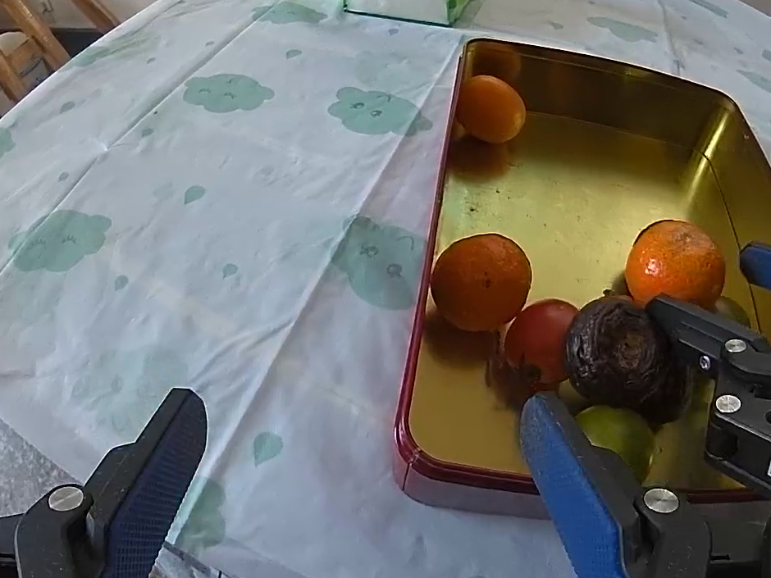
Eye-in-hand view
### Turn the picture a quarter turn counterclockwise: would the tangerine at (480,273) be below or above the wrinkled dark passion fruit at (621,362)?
below

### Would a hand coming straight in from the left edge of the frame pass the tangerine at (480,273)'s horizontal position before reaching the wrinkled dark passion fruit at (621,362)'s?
yes

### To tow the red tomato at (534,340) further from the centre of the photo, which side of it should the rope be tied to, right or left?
right

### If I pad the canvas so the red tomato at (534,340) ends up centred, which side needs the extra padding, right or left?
right

